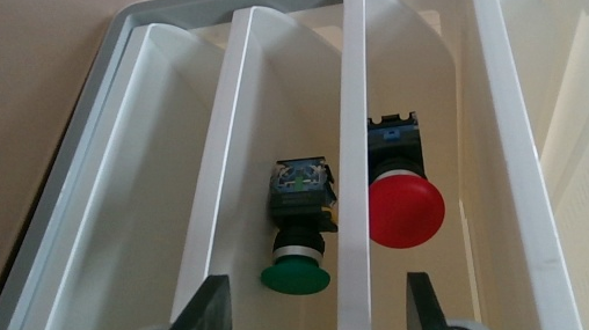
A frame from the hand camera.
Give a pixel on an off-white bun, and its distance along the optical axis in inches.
The camera can't see the off-white bun from here.
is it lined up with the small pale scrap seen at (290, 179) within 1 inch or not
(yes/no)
There isn't a small pale scrap in this view.
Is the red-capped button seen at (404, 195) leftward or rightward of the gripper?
Going by the photo, right.
